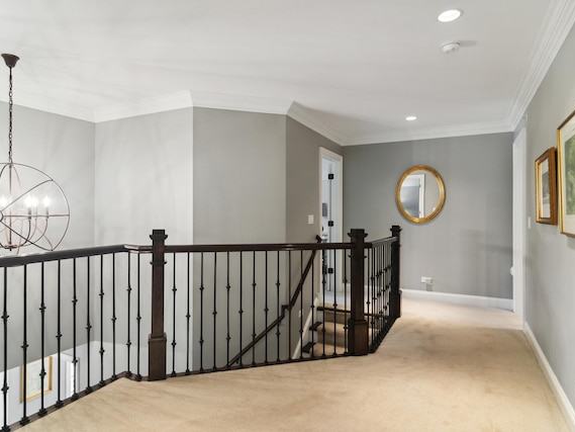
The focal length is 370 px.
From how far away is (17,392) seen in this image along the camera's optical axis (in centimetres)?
488

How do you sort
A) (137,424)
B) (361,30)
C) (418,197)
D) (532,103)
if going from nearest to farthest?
(137,424) → (361,30) → (532,103) → (418,197)

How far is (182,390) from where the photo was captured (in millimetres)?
2382

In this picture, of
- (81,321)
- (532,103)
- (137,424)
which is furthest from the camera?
(81,321)

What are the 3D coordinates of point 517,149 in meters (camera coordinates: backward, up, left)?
(-4.71, 0.83, -2.87)

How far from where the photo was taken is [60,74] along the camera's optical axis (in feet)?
10.9

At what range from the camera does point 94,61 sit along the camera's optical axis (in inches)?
121

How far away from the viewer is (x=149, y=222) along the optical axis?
417 centimetres

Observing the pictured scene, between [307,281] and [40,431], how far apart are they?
10.8 ft

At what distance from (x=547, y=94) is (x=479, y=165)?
7.74 ft

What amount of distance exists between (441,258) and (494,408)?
10.6 ft

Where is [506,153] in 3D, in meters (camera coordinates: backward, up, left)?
(-5.03, 0.84, -2.92)

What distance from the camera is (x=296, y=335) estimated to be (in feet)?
14.7

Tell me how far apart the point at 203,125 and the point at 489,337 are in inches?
145

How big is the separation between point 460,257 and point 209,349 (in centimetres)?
363

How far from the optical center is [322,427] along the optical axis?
2.05m

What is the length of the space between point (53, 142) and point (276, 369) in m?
3.59

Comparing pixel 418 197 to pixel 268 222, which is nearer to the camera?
pixel 268 222

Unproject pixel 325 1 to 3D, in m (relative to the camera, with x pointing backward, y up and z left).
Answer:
(-2.24, 1.30, -0.23)

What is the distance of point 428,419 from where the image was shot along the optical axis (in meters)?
2.19

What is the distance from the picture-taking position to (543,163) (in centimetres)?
293

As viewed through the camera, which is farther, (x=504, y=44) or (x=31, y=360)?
(x=31, y=360)
